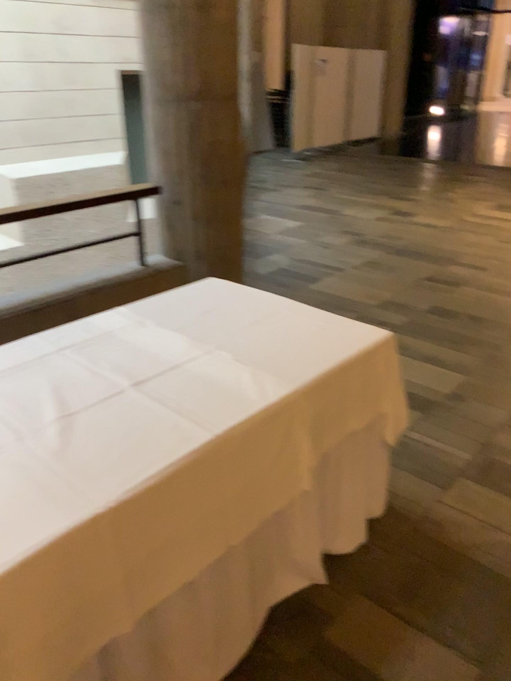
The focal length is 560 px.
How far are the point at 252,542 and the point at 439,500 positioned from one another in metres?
0.90

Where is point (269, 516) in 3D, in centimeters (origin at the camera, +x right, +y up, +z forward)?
(4, -53, 163)

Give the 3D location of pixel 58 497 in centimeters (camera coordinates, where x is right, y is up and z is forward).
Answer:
(-39, -33, 112)

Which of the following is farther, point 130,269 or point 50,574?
point 130,269

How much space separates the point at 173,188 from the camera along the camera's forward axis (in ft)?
10.4

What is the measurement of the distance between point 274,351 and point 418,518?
3.02 ft

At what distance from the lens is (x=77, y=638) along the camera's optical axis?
1.13m

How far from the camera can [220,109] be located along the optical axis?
316 centimetres

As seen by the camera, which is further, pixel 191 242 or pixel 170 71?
pixel 191 242

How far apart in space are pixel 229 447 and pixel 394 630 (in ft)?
2.66

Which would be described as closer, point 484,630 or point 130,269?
point 484,630

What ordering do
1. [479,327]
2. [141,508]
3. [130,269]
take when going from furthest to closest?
[479,327] → [130,269] → [141,508]

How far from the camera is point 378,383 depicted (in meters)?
1.94

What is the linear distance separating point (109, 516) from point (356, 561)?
42.9 inches

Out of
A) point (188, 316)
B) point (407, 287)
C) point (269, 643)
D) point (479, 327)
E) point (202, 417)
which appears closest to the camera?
point (202, 417)

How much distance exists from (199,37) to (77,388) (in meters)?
2.19

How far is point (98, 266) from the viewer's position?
10.3 feet

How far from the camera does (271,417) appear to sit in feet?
4.94

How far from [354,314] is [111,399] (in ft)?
8.74

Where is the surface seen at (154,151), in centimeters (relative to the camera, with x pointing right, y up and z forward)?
(-55, 99, 308)

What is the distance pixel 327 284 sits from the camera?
14.3 ft

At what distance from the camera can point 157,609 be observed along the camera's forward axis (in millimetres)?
1381

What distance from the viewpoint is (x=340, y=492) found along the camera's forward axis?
1.95 meters
